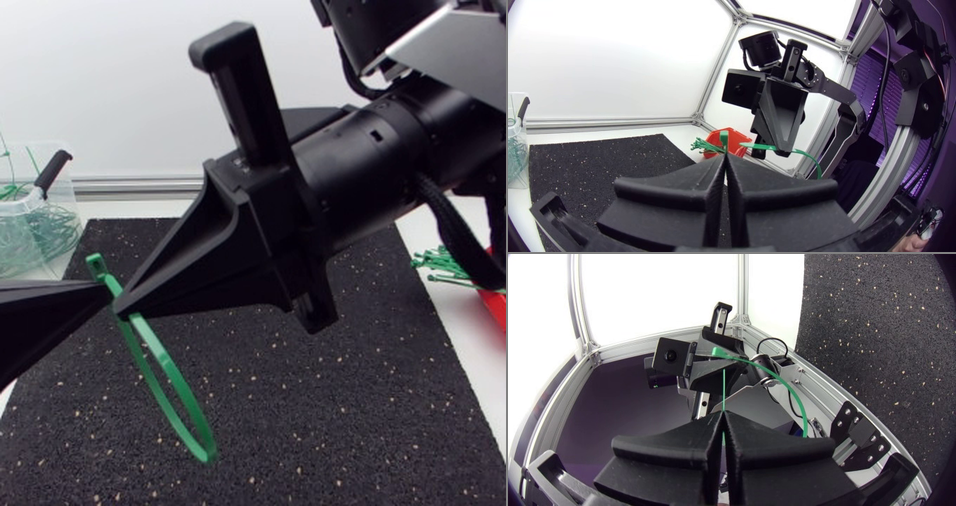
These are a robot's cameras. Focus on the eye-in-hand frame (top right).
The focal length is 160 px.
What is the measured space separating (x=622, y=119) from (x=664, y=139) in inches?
8.38

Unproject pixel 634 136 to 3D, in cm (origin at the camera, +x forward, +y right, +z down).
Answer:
(57.9, -37.9, 9.3)

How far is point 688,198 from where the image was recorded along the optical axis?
0.04 metres

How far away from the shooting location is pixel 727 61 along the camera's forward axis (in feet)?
3.17

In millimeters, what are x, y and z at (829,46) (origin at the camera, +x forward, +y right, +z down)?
(650, 548, -358)

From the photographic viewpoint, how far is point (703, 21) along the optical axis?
724mm

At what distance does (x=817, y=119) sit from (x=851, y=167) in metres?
0.43

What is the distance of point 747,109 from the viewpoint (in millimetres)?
914

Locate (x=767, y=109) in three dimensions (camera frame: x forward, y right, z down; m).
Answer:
(0.146, 0.040, -0.005)

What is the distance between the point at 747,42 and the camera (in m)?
0.24

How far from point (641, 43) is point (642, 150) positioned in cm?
41.9

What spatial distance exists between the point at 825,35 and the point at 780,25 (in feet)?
0.89

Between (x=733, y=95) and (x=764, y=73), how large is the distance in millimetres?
54

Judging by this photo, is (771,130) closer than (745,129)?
Yes

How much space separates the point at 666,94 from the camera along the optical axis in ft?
2.54

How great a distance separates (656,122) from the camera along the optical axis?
2.452 feet

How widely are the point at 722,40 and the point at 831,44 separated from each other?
645 millimetres

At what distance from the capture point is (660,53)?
62.8 centimetres

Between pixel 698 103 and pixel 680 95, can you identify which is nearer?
pixel 680 95

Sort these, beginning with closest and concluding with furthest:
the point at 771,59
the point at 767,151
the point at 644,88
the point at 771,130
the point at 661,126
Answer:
the point at 771,130 < the point at 771,59 < the point at 644,88 < the point at 661,126 < the point at 767,151

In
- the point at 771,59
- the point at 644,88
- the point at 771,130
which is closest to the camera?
the point at 771,130

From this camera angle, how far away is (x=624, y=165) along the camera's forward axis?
1.289ft

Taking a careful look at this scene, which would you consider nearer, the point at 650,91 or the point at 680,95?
the point at 650,91
